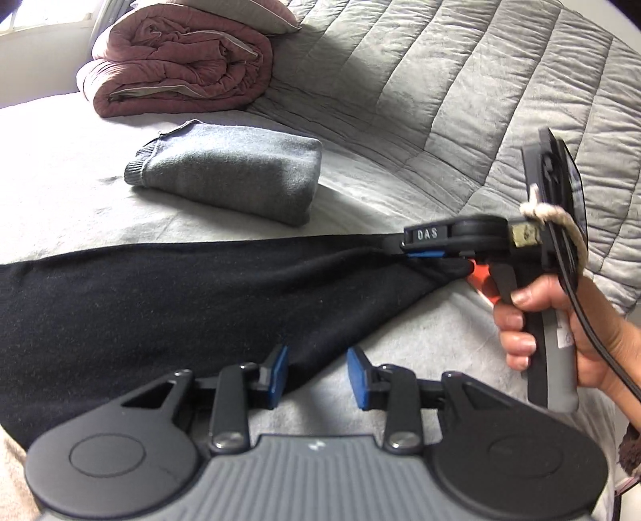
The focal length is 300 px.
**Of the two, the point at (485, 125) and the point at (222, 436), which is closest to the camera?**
point at (222, 436)

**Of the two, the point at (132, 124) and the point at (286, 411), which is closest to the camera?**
point at (286, 411)

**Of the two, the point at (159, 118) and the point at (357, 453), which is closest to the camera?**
point at (357, 453)

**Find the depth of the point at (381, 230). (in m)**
0.342

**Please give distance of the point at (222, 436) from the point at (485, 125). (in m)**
0.598

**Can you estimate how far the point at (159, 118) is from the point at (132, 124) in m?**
0.083

